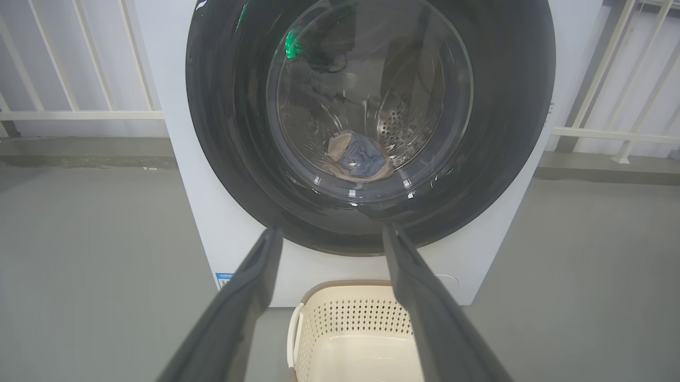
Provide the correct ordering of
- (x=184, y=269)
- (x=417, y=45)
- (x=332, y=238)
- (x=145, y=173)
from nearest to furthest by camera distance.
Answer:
(x=417, y=45) < (x=332, y=238) < (x=184, y=269) < (x=145, y=173)

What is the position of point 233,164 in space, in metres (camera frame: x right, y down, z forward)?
(-0.162, -0.061, 0.389)

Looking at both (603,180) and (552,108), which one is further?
(603,180)

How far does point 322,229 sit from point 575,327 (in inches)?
26.68

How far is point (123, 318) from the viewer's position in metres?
0.59

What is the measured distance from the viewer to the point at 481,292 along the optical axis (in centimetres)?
69.8

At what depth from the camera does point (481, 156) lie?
1.299 ft

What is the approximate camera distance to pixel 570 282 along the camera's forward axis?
74.0 cm

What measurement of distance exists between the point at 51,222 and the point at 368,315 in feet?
3.77

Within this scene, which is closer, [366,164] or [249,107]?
[249,107]

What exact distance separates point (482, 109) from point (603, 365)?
2.077 ft

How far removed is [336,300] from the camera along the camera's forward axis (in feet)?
1.78

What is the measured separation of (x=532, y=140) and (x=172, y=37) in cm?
51.4

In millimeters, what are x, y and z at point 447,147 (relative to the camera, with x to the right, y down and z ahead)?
(171, -92, 415)

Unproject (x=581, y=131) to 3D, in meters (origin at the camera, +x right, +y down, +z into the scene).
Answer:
(1.344, -0.410, 1.398)

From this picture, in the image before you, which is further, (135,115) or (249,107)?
(135,115)

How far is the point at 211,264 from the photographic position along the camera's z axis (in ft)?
1.73

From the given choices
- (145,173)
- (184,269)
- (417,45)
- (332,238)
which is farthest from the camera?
(145,173)

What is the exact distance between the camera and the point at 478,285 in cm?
59.8

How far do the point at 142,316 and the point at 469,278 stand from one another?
0.76 m

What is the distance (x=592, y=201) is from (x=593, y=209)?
0.09m

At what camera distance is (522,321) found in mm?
625

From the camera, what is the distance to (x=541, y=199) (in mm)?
1175
